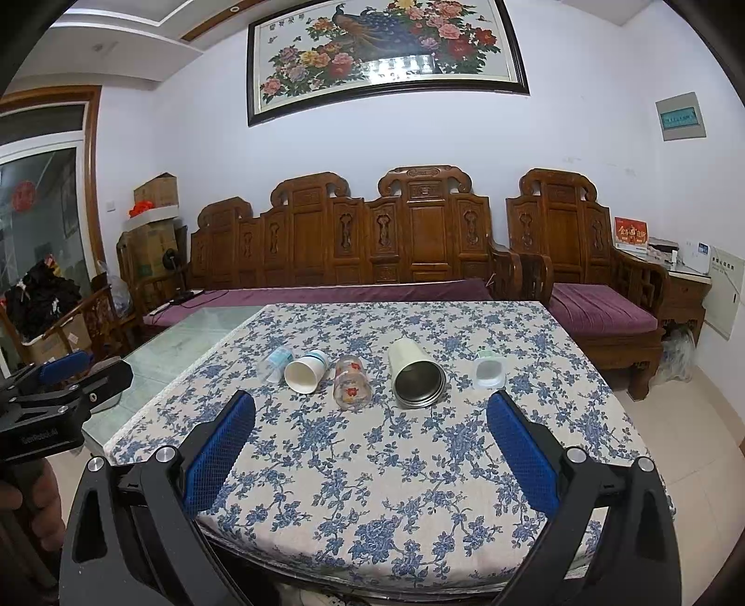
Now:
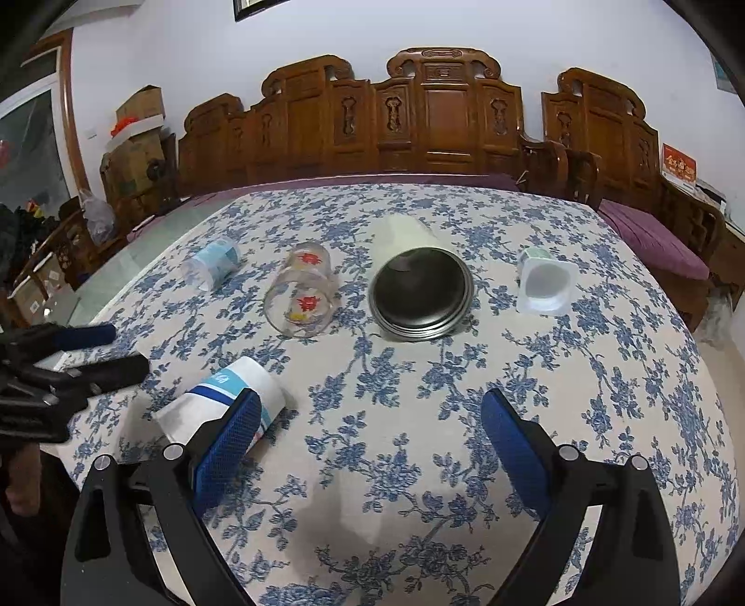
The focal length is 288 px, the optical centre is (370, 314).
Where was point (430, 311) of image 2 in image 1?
[424, 393]
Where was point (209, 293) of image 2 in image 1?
[276, 384]
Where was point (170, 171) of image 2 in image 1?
[182, 262]
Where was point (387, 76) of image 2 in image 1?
[378, 194]
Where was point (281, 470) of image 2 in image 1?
[357, 471]
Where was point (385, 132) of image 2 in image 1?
[377, 247]
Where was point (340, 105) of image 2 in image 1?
[339, 221]
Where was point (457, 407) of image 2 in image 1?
[441, 436]
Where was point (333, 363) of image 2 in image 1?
[374, 422]
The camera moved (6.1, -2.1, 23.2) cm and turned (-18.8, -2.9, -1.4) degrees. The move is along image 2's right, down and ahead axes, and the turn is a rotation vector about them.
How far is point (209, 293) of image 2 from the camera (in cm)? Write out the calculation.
Match in image 1: (276, 384)
Lens distortion: too large to triangulate
Depth ~ 36.5 cm
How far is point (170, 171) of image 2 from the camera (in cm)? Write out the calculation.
Match in image 1: (182, 262)
Lens distortion: too large to triangulate
Depth ~ 149.2 cm
